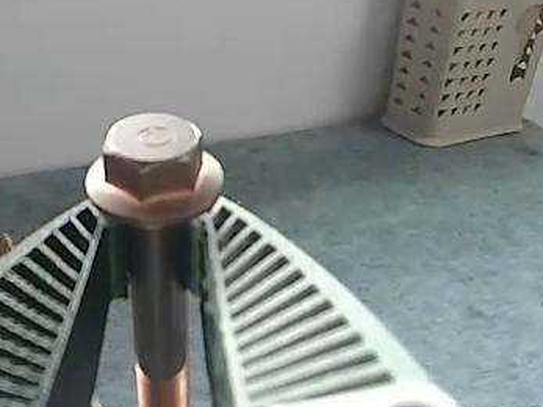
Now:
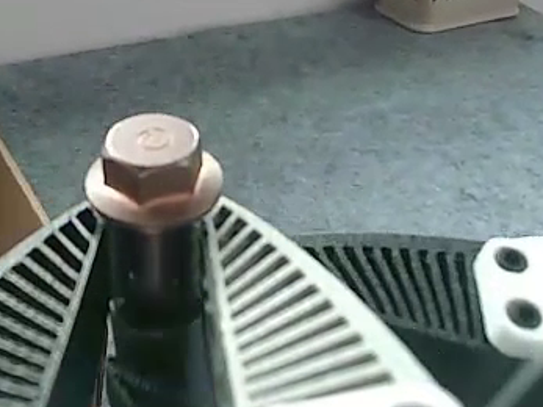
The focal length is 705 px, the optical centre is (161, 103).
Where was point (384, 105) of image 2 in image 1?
[392, 219]
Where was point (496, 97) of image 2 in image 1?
[504, 213]
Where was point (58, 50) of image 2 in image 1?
[74, 161]
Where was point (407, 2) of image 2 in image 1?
[413, 117]
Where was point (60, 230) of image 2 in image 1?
on the gripper
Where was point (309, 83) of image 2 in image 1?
[318, 196]
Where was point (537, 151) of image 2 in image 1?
out of view
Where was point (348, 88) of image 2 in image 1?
[356, 201]
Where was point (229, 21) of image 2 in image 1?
[239, 133]
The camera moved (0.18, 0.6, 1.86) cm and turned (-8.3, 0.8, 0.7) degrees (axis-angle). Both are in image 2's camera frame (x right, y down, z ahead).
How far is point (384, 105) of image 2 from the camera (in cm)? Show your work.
Same point in image 1: (392, 219)
Lens distortion: small
With the camera's turn undone = (392, 219) rotated by (8.3, -0.8, -0.7) degrees = (379, 113)
Disparity in y = 113 − 105 = 8 px, too small to triangulate
Depth by eye ≈ 53.0 cm
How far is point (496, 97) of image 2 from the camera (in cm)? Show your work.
Same point in image 1: (504, 213)
Lens distortion: small
With the camera's turn undone = (504, 213) rotated by (8.3, -0.8, -0.7) degrees = (489, 106)
Disparity in y = 106 − 97 = 9 px, too small to triangulate
Depth by eye ≈ 55.5 cm
